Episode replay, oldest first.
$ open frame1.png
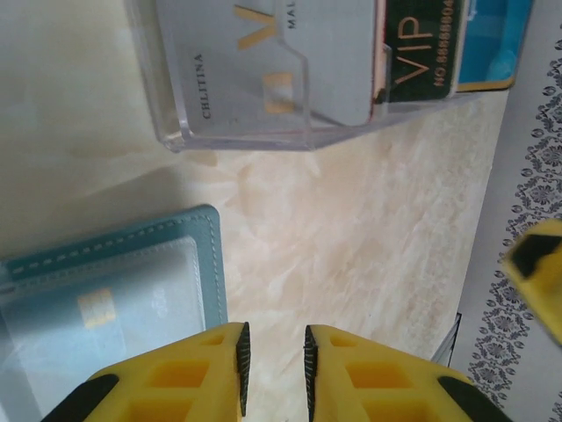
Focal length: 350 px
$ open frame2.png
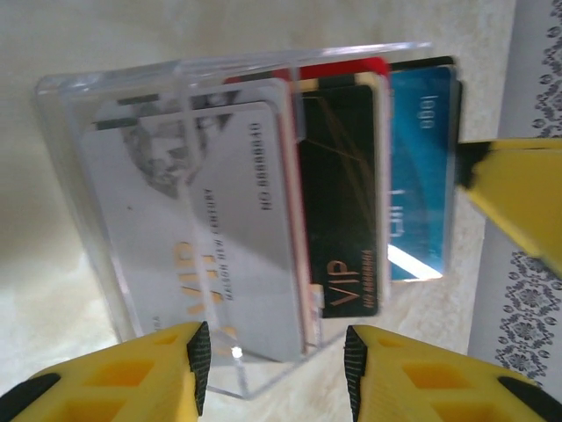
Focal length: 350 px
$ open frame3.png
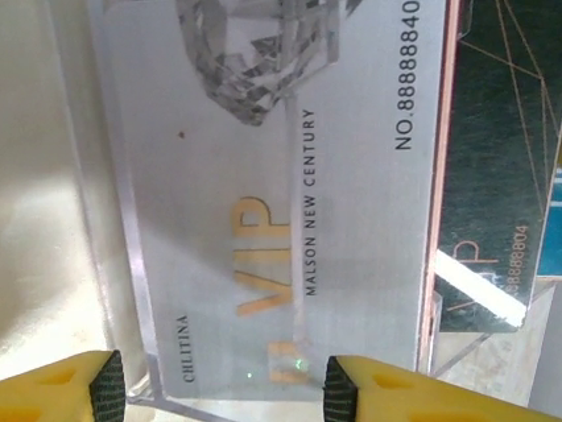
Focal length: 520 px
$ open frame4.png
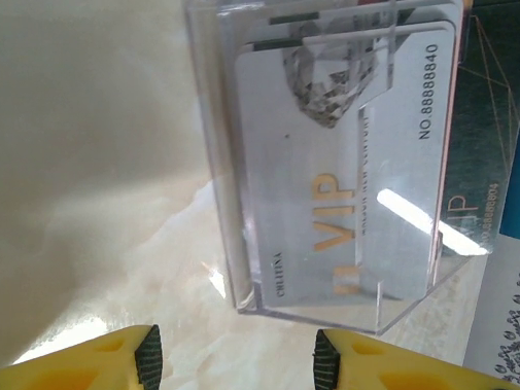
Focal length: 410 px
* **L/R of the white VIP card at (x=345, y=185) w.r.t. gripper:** Right.
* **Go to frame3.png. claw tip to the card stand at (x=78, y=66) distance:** 6 centimetres.
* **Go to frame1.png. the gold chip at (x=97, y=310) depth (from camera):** 10 centimetres.
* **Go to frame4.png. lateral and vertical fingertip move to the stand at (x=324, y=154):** Right 2 centimetres; up 3 centimetres.
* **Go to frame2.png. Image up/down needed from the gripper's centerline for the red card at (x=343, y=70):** Up.
